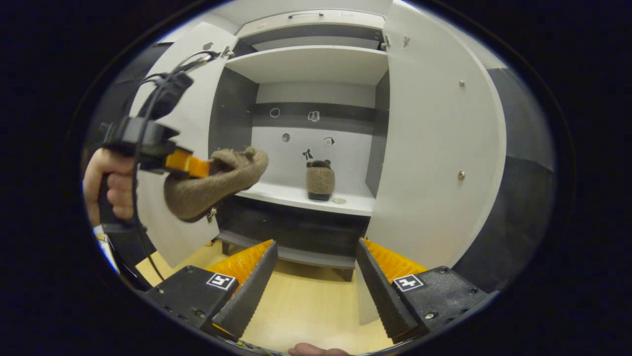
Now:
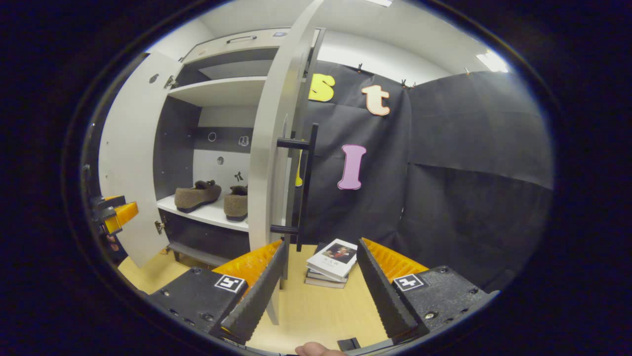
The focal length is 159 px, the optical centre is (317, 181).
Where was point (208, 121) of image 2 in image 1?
[267, 97]
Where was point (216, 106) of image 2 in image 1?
[274, 82]
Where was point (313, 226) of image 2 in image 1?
hidden
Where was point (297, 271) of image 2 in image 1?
hidden
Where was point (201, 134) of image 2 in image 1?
[260, 111]
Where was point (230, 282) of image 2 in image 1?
on the gripper
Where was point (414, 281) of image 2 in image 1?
on the gripper
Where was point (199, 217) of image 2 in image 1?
[273, 197]
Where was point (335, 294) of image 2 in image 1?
hidden
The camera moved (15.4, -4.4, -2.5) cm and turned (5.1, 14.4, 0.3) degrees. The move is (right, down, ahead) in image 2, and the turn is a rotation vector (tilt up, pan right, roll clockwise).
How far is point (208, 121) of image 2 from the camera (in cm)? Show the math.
Match in image 1: (267, 97)
Lens distortion: too large to triangulate
Depth by eye ≈ 57.1 cm
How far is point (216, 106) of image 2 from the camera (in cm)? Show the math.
Match in image 1: (274, 82)
Lens distortion: too large to triangulate
Depth by eye ≈ 55.8 cm
